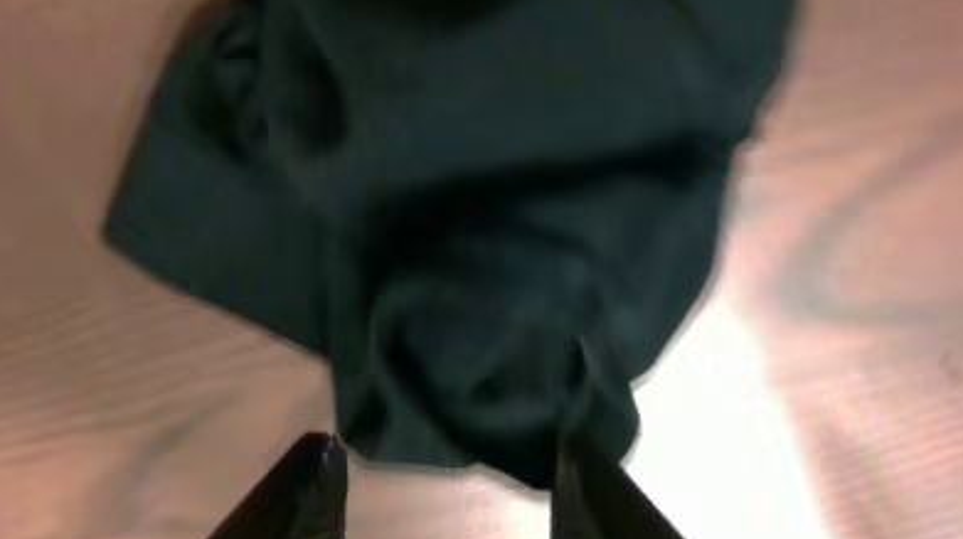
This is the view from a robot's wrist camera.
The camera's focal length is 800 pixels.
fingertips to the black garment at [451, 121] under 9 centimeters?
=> No.
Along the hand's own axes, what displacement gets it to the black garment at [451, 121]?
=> 0.7 centimeters to the right / 2.4 centimeters down / 17.5 centimeters forward.
